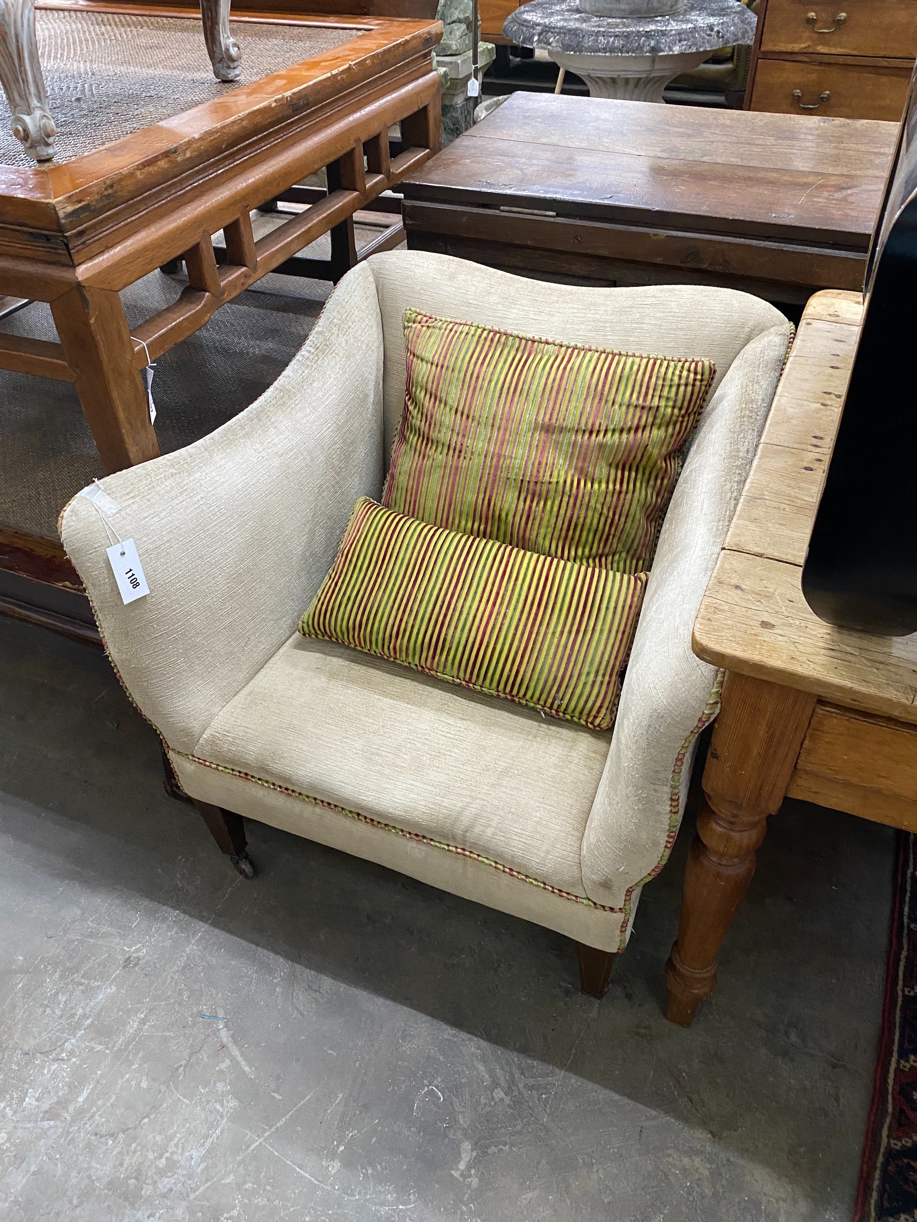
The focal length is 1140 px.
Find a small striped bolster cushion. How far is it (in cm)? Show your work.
Position in the image: (480, 615)
Endpoints: (332, 571), (625, 656)
Apparent span = √((625 - 332)² + (656 - 571)²) = 305 px
Real span ≈ 42.5 cm
Depth = focal length × real span / apparent span = 1140 × 42.5 / 305 = 158.9 cm
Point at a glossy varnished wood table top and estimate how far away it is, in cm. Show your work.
Position in the image: (663, 188)
Endpoints: (406, 181), (879, 199)
Apparent span = √((879 - 406)² + (199 - 181)²) = 473 px
Real span ≈ 80.7 cm
Depth = focal length × real span / apparent span = 1140 × 80.7 / 473 = 194.5 cm
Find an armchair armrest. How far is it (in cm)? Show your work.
Position in the image: (665, 640)
Endpoints: (611, 904), (763, 332)
Apparent span = √((763 - 611)² + (904 - 332)²) = 592 px
Real span ≈ 72.3 cm
Depth = focal length × real span / apparent span = 1140 × 72.3 / 592 = 139.2 cm
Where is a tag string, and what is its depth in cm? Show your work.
Position in the image: (106, 521)
Endpoints: (93, 475), (121, 555)
Apparent span = √((121 - 93)² + (555 - 475)²) = 85 px
Real span ≈ 10.7 cm
Depth = focal length × real span / apparent span = 1140 × 10.7 / 85 = 143.5 cm
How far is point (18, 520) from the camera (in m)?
1.91
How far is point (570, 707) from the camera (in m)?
1.54
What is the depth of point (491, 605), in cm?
158.0
